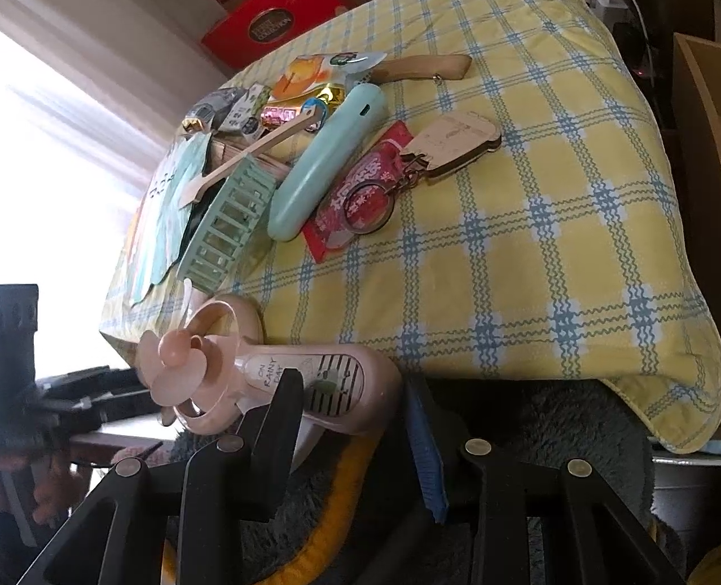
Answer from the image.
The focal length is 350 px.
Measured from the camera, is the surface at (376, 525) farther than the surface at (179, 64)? No.
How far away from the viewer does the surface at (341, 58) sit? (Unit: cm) 19.5
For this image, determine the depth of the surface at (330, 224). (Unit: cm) 18.3
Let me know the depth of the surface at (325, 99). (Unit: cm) 20.1
